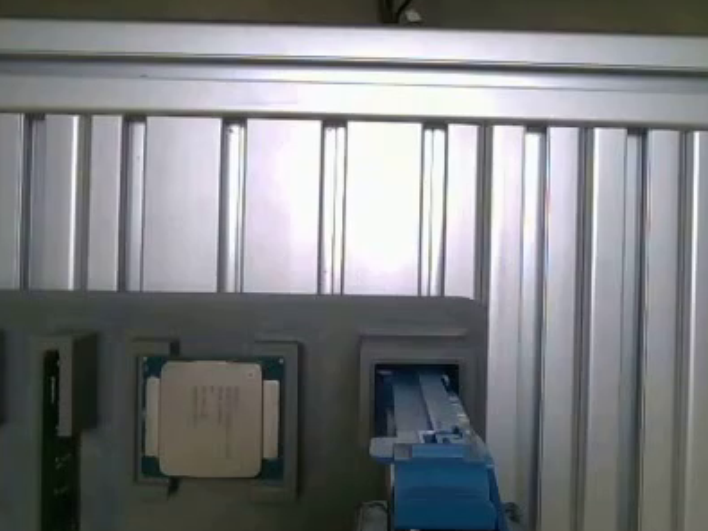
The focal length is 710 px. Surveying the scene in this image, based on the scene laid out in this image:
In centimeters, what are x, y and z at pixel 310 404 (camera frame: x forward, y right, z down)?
(26.8, -1.6, 5.2)

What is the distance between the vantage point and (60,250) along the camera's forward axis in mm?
279

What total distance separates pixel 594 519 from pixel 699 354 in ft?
0.251

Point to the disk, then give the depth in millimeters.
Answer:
(440, 503), 114 millimeters

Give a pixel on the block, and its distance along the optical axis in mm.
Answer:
(330, 322), 268 mm

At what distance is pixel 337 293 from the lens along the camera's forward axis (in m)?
0.276

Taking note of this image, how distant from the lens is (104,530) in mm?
271

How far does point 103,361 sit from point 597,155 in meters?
0.207

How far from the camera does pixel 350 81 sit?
0.278 metres

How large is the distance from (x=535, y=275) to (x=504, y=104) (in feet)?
0.223

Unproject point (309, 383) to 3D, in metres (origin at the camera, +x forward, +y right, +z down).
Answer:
(0.268, -0.017, 0.044)

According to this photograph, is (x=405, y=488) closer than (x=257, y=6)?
Yes

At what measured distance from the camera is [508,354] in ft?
0.897

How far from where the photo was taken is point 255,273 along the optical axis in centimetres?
27.7

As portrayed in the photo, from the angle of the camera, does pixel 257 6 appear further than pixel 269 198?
Yes

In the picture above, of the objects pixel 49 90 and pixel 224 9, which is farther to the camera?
pixel 224 9

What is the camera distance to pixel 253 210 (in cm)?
27.7

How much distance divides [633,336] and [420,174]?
0.105 m

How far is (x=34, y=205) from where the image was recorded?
281mm
